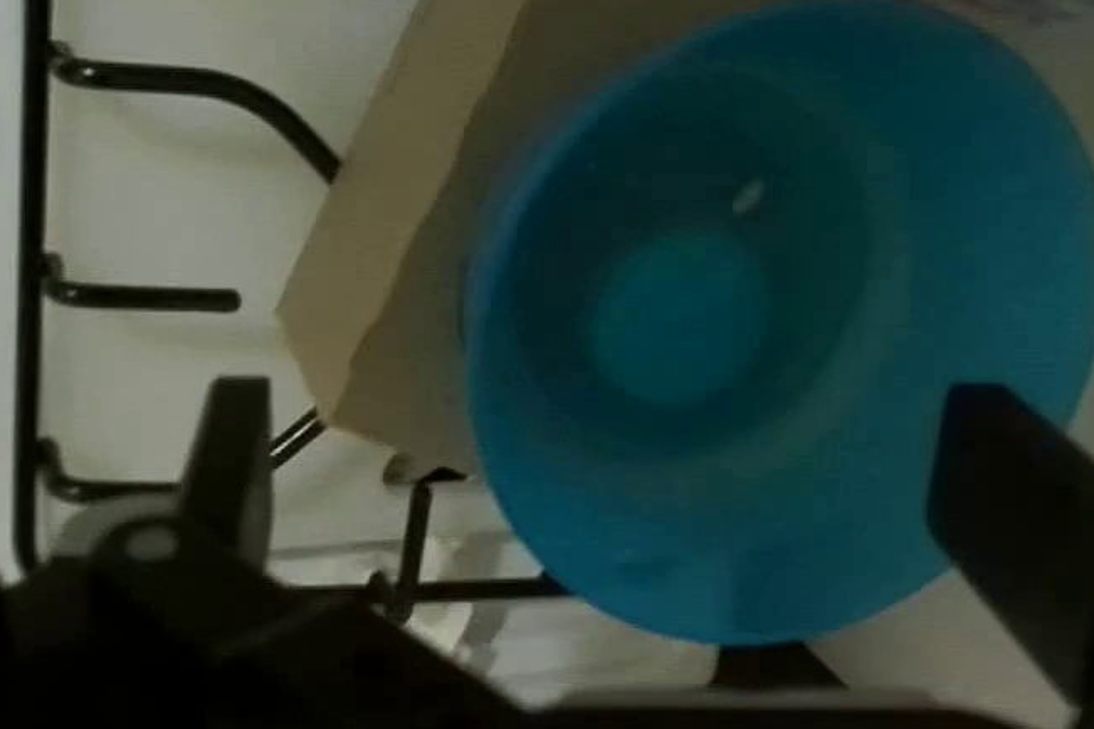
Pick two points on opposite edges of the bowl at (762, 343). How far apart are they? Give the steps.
Physical size ≈ 13.2 cm
Edge pixels: (555, 577), (1005, 49)
Size in the image = √((1005 − 555)² + (577 − 49)²) = 694 px
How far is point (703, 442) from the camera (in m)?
0.278
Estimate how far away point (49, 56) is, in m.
0.336
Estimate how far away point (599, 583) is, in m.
0.253
